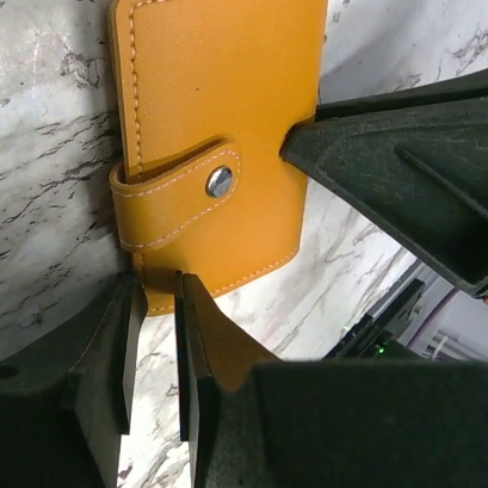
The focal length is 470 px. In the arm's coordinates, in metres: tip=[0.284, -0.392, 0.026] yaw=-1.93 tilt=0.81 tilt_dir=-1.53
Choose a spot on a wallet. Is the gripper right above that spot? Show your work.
Wallet: pixel (217, 53)
Going straight down, the gripper lands at: (157, 282)
Offset right in the picture: about 0.019 m
Offset up in the picture: about 0.068 m
Picture right, in the arm's axes = (cos(yaw), sin(yaw)) = (cos(-1.93), sin(-1.93)) = (-0.352, -0.936)
Picture up, in the arm's axes = (-sin(yaw), cos(yaw)) = (0.936, -0.352)
Move = offset right * picture right + offset up * picture up = 0.019 * (-0.352, -0.936) + 0.068 * (0.936, -0.352) = (0.057, -0.042) m
Target = tip + move = (0.284, -0.392) + (0.057, -0.042) = (0.341, -0.434) m
Distance to move = sqrt(0.057^2 + (-0.042)^2) = 0.071 m
Lined up (within 0.02 m)? 0.071 >= 0.02, so no
